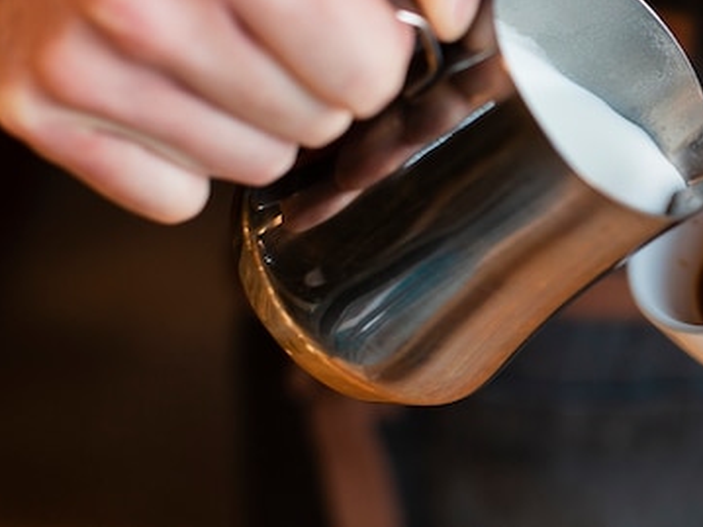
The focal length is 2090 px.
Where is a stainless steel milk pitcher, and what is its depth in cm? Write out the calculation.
Position in the image: (476, 191)
Opposite edges: (288, 351), (664, 26)
Apparent size = sqrt((664 - 288)^2 + (351 - 26)^2) = 497 px
True size: about 11.0 cm
Depth = focal length * true size / apparent size = 2090 * 11.0 / 497 = 46.3 cm
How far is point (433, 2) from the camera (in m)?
0.433
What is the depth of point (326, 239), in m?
0.462
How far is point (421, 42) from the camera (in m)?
0.443
